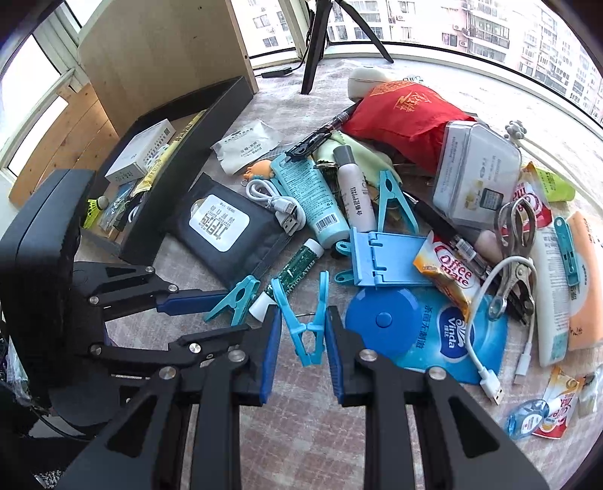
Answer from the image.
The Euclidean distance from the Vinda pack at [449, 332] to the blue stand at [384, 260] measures 2.7 inches.
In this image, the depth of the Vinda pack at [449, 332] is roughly 4.9 inches.
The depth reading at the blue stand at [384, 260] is 5.4 inches.
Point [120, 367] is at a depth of 3.2 inches.
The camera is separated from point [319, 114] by 10.0 inches.
